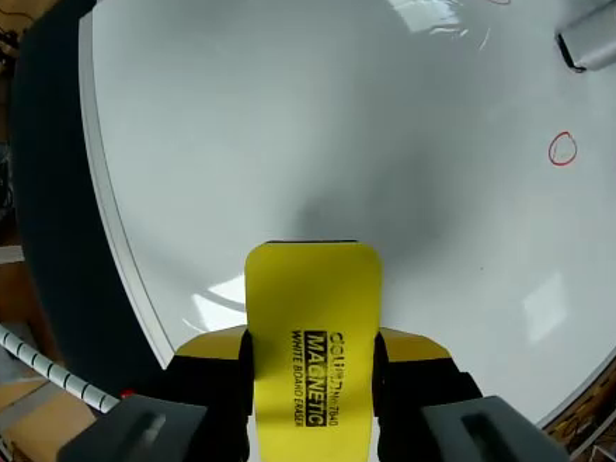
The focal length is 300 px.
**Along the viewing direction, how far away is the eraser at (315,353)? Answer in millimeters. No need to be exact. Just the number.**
97

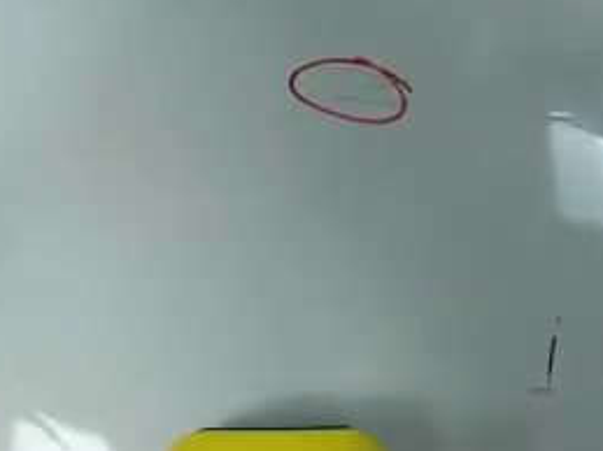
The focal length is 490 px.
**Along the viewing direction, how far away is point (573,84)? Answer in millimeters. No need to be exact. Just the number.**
175

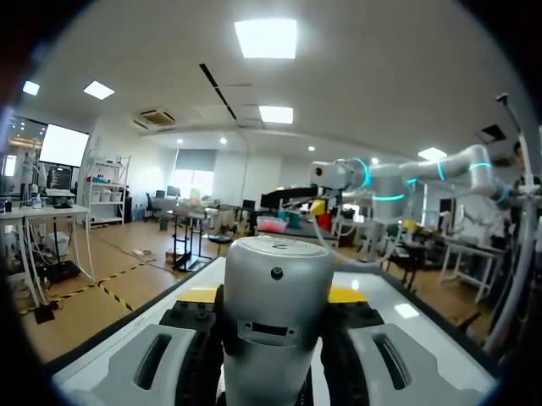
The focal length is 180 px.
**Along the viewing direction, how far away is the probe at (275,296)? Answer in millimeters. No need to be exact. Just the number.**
67

